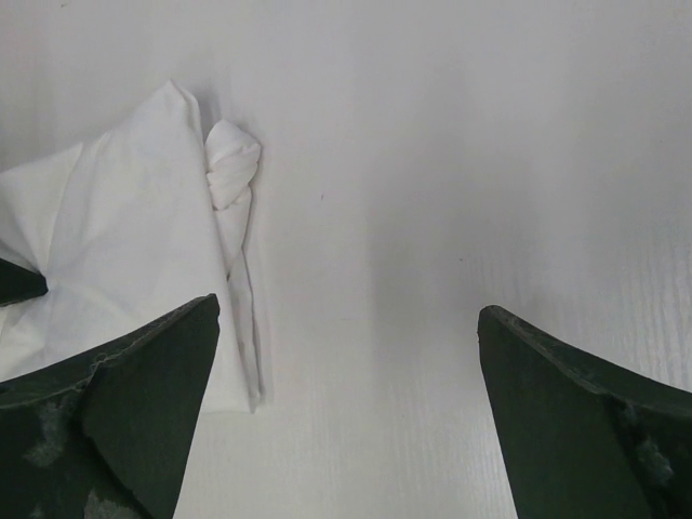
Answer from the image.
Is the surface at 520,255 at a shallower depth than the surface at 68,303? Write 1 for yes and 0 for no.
1
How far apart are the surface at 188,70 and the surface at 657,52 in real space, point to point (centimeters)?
28.8 centimeters
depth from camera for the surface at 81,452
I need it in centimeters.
7.7 centimeters
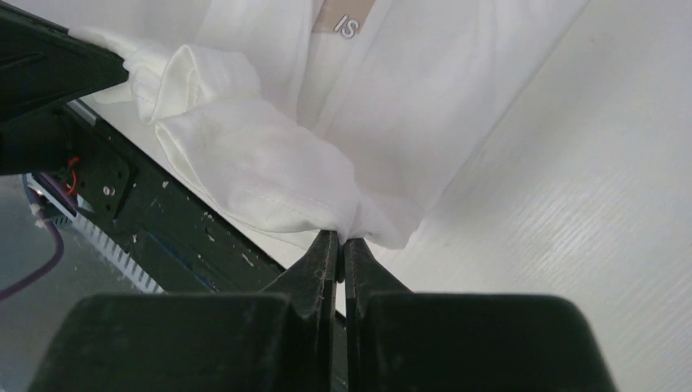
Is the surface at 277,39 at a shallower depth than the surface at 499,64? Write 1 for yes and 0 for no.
0
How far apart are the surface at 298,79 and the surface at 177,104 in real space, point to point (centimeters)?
11.0 centimeters
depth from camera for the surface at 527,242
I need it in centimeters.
22.9 centimeters
